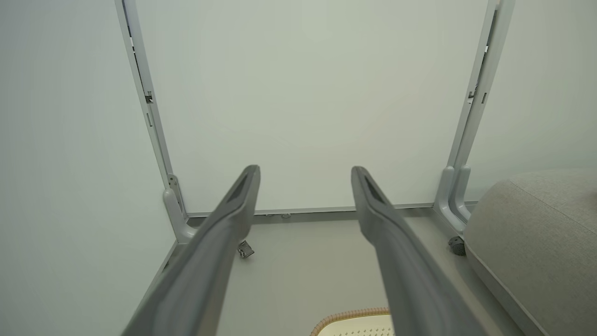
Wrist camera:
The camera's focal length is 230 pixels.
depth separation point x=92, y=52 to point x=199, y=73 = 23.7cm.
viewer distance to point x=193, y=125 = 68.4cm.
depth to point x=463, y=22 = 61.8cm.
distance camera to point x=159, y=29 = 57.0cm.
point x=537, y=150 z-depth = 80.6cm.
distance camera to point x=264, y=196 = 80.2cm.
